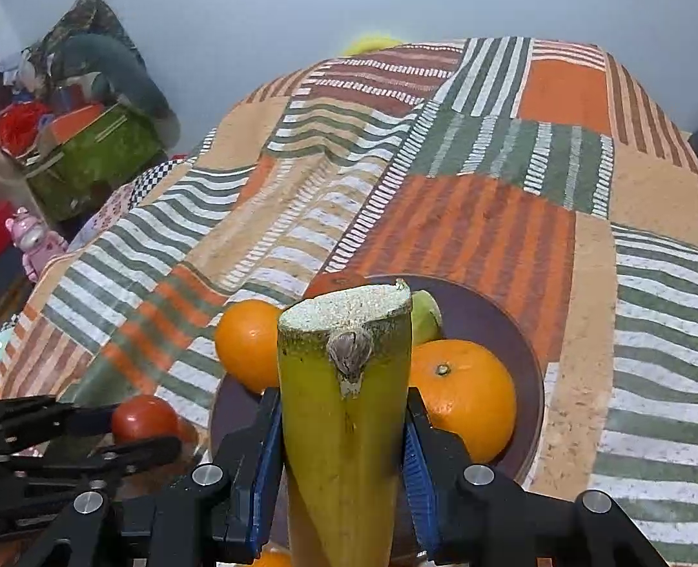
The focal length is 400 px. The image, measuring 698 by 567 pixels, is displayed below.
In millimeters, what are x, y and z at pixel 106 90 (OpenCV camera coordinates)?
(-920, -758, 1202)

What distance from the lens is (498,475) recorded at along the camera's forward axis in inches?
2.87

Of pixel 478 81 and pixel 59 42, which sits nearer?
pixel 478 81

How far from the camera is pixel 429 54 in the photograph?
51.1 cm

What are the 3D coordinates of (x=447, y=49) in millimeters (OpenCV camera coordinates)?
(148, -352, 513)

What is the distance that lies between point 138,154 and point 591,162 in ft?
5.157

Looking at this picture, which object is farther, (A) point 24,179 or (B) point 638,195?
(A) point 24,179

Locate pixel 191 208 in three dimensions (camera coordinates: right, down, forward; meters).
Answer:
(-0.188, -0.092, 0.449)

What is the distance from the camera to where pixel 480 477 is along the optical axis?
0.073 metres

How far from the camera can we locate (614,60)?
44.7cm

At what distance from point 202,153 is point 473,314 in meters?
0.451

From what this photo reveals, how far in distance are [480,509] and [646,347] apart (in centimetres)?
20.2

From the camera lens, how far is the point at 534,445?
163 millimetres

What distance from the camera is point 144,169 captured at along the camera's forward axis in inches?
56.69

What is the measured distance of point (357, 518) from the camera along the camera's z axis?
94 millimetres

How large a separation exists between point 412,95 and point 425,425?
47.2 centimetres

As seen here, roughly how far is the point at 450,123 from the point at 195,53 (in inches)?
49.55

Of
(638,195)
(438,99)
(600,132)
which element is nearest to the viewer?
(638,195)

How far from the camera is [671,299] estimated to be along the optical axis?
21.1 cm

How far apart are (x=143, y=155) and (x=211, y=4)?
677 millimetres

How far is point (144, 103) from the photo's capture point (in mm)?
1300

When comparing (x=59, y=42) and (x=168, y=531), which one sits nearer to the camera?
(x=168, y=531)

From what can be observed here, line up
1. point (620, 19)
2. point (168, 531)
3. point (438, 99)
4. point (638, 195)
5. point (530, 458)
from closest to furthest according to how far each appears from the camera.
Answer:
1. point (168, 531)
2. point (530, 458)
3. point (638, 195)
4. point (438, 99)
5. point (620, 19)
